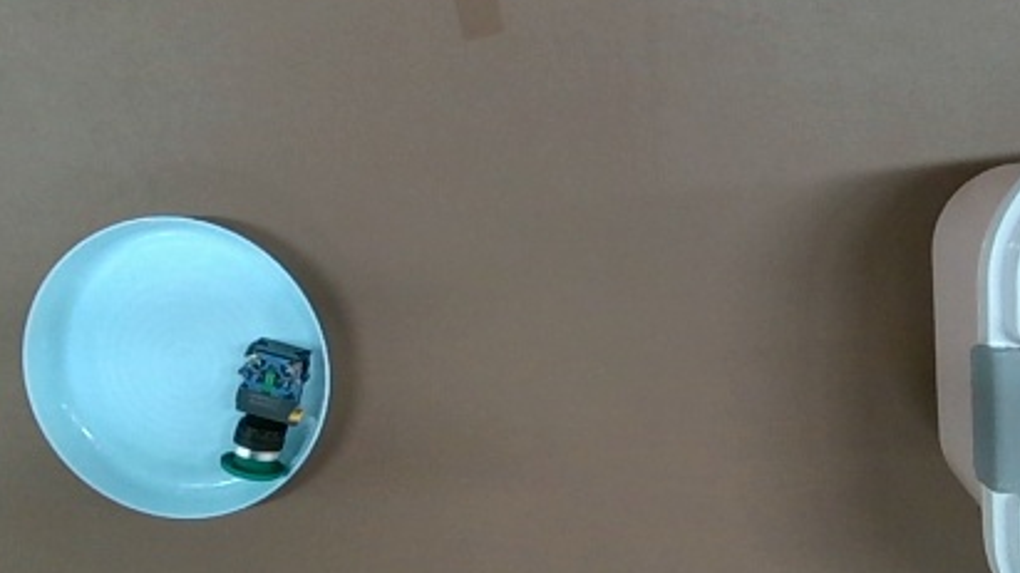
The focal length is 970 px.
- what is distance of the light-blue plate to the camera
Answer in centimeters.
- 58.7 centimeters.
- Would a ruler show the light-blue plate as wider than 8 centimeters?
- Yes.
